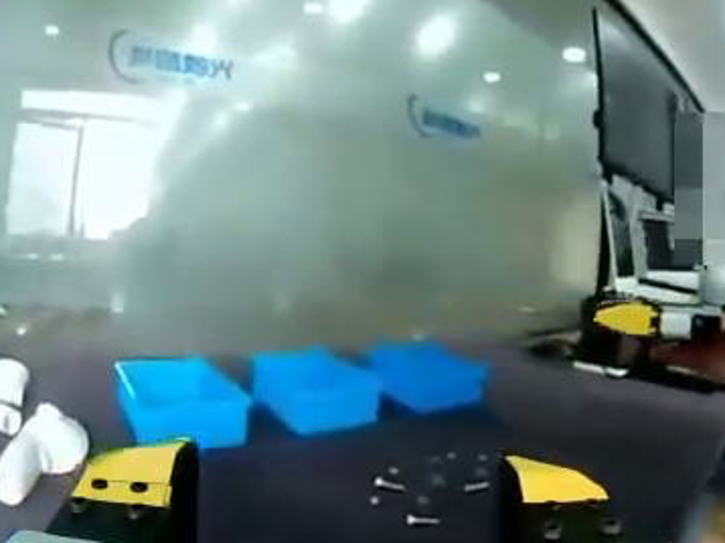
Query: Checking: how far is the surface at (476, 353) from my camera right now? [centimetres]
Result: around 87.3 cm
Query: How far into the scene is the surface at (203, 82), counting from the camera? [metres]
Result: around 0.677 m
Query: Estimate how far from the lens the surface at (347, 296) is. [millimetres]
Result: around 885 mm
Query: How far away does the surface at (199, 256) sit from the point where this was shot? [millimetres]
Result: around 713 mm
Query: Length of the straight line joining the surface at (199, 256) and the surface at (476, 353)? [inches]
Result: around 23.0 in
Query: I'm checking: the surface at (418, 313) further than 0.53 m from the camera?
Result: yes
